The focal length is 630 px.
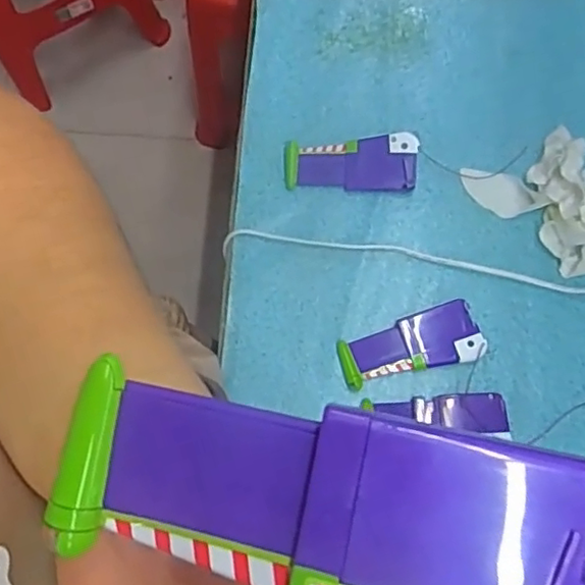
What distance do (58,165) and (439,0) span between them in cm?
50.1

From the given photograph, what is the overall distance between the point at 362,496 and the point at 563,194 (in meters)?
0.47

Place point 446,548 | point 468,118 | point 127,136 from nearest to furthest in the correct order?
point 446,548, point 468,118, point 127,136

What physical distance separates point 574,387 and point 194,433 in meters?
0.46

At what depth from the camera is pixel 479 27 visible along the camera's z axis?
610mm

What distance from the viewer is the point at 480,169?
57.2 cm

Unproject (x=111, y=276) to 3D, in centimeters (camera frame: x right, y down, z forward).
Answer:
(-6.1, -0.5, 21.7)

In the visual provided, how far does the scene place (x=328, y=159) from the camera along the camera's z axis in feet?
1.88

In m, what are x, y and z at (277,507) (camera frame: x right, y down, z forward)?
(-0.003, 0.046, 0.137)

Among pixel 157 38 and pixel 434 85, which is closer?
pixel 434 85

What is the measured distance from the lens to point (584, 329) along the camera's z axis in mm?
533

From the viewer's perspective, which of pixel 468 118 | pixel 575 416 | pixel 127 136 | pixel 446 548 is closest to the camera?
pixel 446 548

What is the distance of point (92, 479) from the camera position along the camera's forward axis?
14.1 cm

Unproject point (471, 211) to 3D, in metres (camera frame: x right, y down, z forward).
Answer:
(0.162, -0.073, 0.566)

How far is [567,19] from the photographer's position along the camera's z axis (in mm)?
602

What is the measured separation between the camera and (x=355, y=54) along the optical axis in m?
0.61

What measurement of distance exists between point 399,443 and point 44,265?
138mm

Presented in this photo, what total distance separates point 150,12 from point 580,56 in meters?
1.14

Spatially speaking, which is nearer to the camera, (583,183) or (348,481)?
(348,481)

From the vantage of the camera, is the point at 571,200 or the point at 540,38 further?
the point at 540,38

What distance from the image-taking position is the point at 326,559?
0.427ft

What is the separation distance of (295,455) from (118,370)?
44 mm

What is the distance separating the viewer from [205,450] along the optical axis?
5.60 inches
